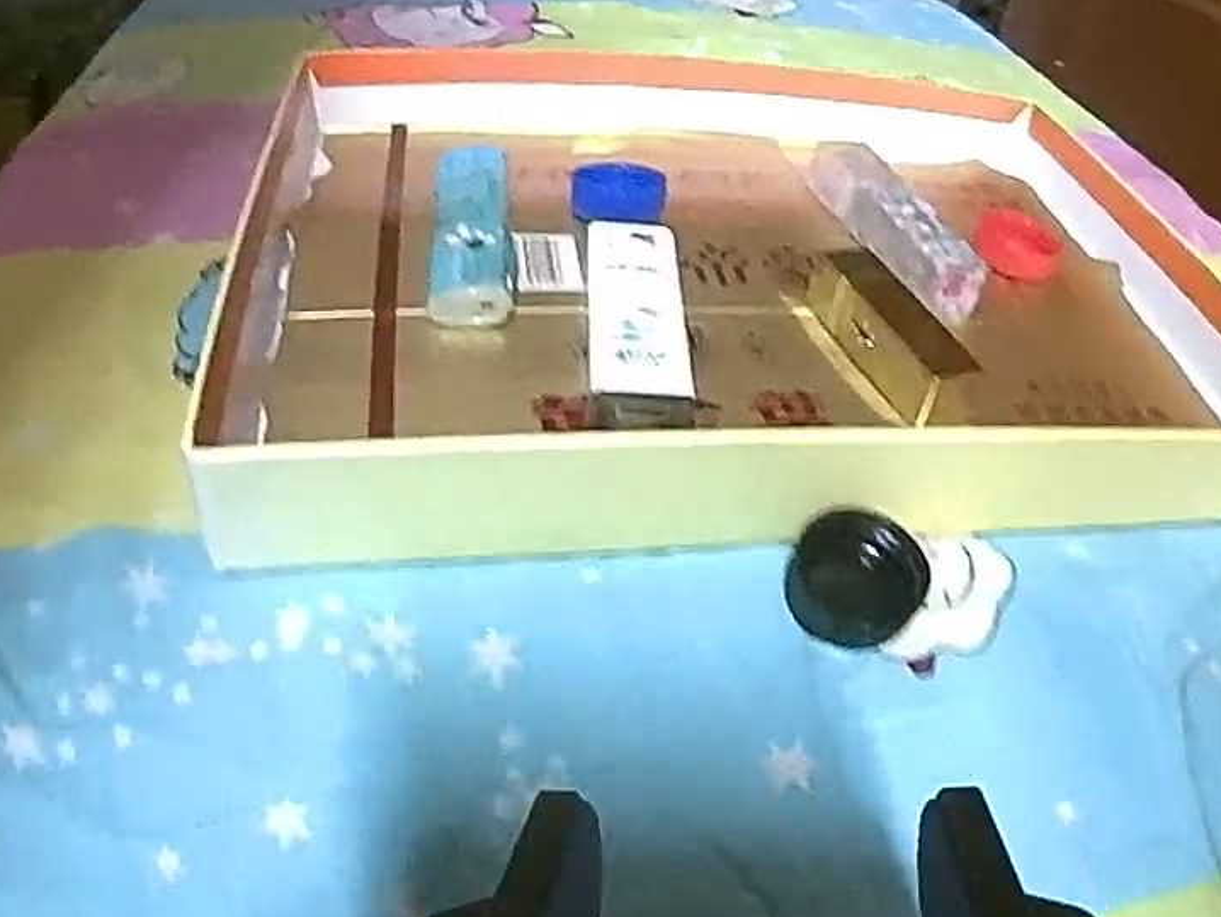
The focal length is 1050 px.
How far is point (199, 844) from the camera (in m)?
0.153
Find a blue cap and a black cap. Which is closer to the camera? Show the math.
Blue cap: pixel (623, 191), depth ≈ 30.1 cm
Black cap: pixel (859, 575), depth ≈ 21.4 cm
Comparison: 21.4 < 30.1
Answer: black cap
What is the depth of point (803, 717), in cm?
20.1
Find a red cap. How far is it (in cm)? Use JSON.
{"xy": [1019, 245], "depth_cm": 34.3}
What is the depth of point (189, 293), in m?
0.259
